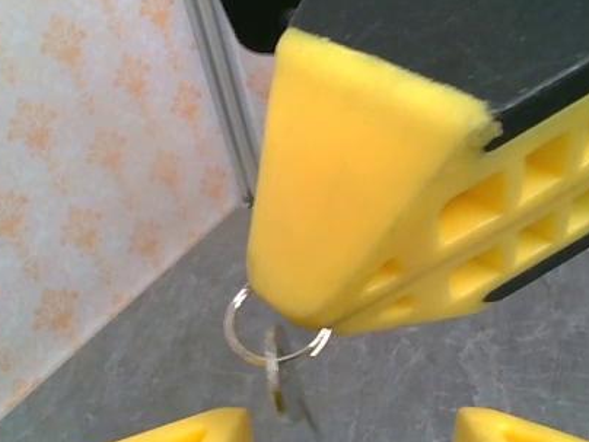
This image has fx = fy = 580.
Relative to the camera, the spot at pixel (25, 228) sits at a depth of 61.0 centimetres.
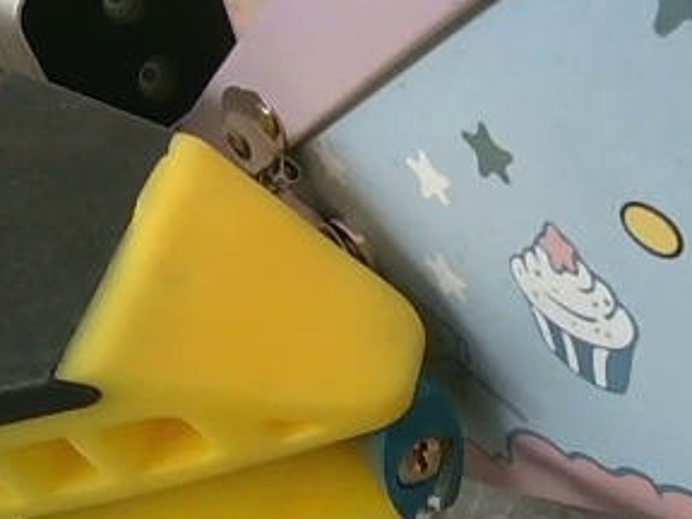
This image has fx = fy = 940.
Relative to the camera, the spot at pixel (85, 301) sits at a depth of 10.2 centimetres.
